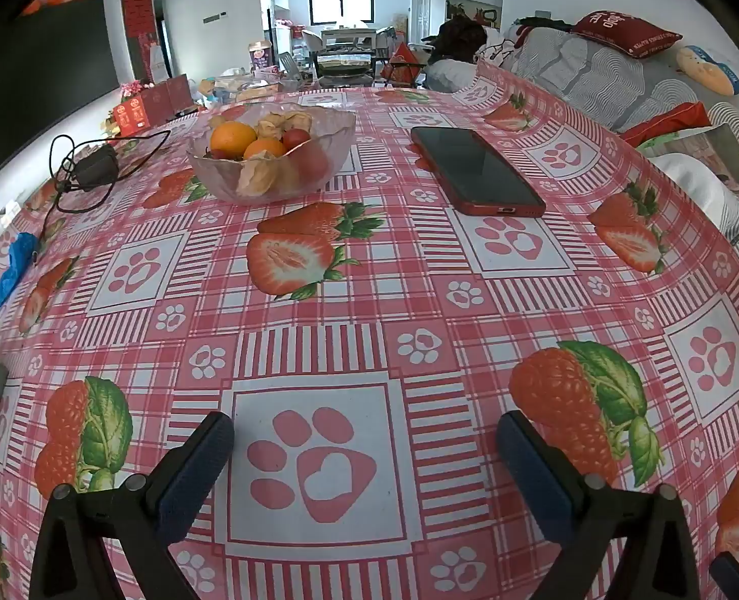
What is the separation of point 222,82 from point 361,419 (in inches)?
41.05

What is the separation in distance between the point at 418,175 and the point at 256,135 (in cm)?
13.4

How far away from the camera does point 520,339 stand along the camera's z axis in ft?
0.441

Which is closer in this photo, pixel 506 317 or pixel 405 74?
pixel 506 317

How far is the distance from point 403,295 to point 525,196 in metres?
0.139

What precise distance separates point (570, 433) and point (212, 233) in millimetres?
233

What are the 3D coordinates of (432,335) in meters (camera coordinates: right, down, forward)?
(0.028, 0.015, 0.136)

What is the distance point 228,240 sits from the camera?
0.597 ft

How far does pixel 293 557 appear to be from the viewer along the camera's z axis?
7.6cm

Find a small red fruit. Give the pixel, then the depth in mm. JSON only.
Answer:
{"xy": [295, 138], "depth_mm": 207}

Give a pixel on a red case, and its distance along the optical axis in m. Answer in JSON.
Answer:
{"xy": [475, 168], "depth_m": 0.230}

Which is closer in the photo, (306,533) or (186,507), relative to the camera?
(186,507)

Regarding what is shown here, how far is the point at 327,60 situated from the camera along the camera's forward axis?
2.318ft

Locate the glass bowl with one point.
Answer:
(270,152)

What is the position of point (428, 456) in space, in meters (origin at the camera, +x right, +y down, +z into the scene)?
(0.022, 0.056, 0.101)

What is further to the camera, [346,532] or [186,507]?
[346,532]

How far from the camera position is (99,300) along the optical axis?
0.498ft

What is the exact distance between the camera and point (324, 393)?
11.8 centimetres

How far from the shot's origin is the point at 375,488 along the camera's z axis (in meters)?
0.094

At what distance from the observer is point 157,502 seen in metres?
0.050
